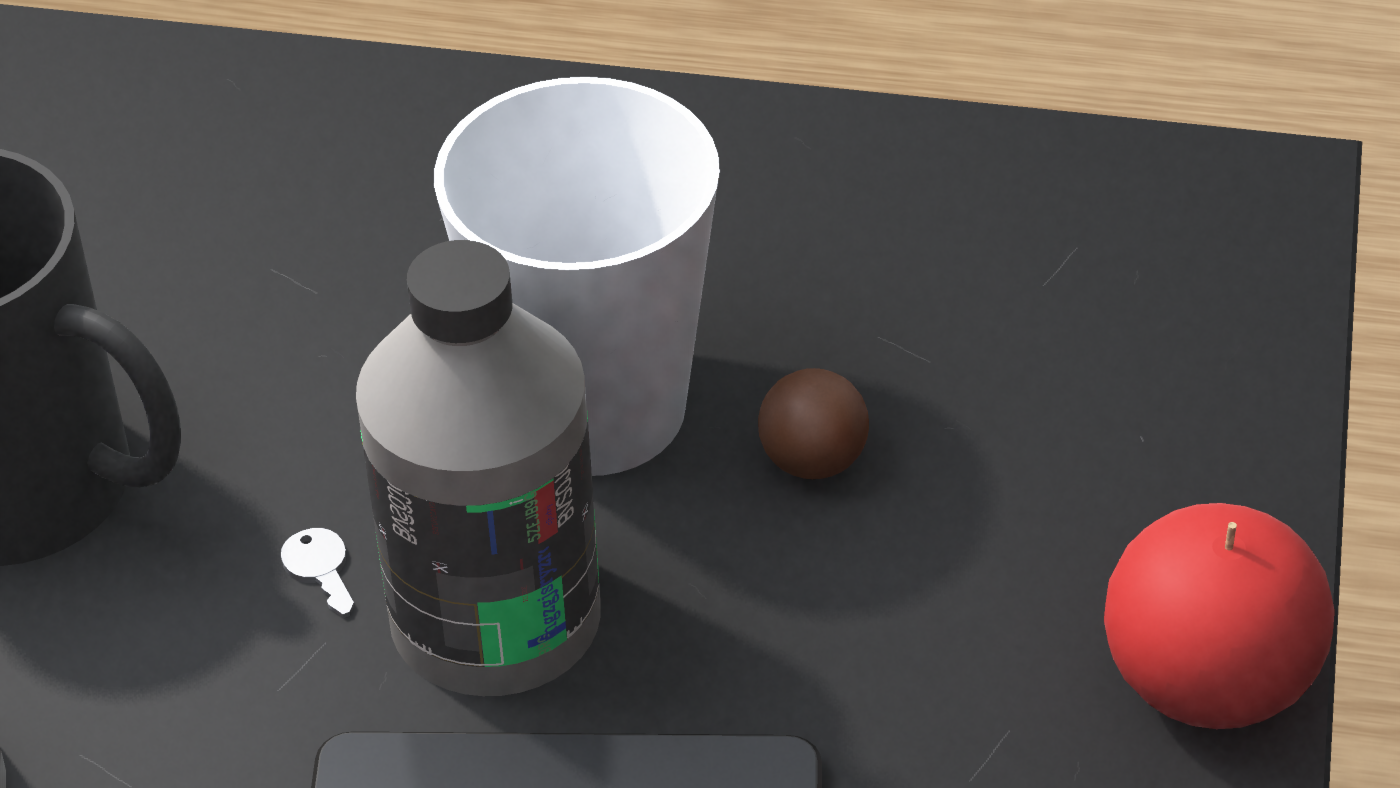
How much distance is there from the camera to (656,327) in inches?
39.61

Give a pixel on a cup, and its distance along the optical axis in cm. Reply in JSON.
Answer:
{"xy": [592, 205], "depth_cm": 106.1}

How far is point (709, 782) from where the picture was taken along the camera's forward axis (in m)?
0.959

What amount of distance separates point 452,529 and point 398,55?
1.080 ft

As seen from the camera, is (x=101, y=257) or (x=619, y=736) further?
(x=101, y=257)

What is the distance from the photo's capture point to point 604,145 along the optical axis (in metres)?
1.045

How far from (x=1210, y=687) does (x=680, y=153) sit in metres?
0.248

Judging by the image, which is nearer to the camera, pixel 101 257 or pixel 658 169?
pixel 658 169

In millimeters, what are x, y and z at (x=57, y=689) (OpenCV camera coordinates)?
(-206, 95, 1000)

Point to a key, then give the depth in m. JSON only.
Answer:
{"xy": [319, 565], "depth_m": 1.030}

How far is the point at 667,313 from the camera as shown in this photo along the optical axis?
1.005m

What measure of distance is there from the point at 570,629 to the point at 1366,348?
1069 millimetres

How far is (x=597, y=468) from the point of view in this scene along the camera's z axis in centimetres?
105.5

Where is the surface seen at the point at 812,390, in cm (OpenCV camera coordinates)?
(3.7, -0.1, 103.3)

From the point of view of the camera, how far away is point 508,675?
98.8 centimetres

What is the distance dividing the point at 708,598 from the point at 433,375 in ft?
0.500

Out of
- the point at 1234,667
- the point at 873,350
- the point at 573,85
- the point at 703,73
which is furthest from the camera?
the point at 703,73

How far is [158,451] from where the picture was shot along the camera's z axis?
39.48 inches

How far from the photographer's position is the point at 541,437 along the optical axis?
922 mm
